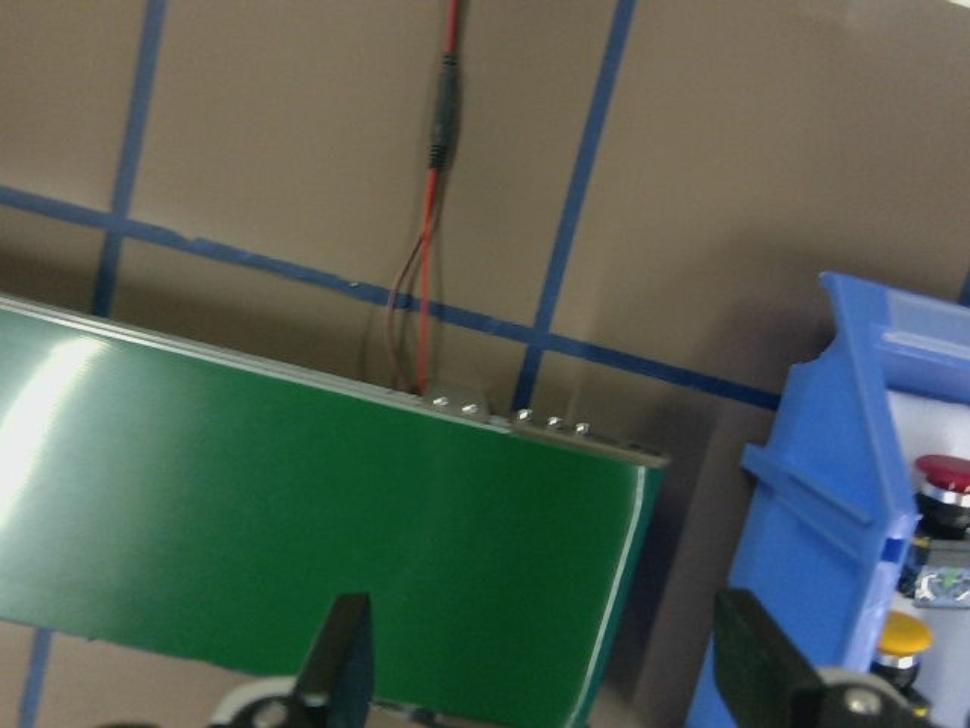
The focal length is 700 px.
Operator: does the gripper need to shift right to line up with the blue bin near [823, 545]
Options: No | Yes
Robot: Yes
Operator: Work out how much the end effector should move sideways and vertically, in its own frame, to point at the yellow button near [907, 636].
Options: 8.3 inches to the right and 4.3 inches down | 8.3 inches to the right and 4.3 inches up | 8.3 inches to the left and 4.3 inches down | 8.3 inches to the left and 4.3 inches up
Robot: 8.3 inches to the right and 4.3 inches down
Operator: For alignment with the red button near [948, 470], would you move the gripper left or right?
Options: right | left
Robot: right
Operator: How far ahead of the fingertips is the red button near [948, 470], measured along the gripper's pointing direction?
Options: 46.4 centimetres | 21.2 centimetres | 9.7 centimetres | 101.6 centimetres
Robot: 21.2 centimetres
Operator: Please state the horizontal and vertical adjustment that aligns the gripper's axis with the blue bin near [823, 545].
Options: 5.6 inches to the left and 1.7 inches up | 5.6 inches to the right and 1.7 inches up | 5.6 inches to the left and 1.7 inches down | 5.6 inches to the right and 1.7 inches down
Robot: 5.6 inches to the right and 1.7 inches down
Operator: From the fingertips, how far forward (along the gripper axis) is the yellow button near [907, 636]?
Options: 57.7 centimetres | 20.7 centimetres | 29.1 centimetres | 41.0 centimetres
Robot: 20.7 centimetres
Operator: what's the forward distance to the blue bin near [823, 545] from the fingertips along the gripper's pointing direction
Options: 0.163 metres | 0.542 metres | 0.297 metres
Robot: 0.163 metres
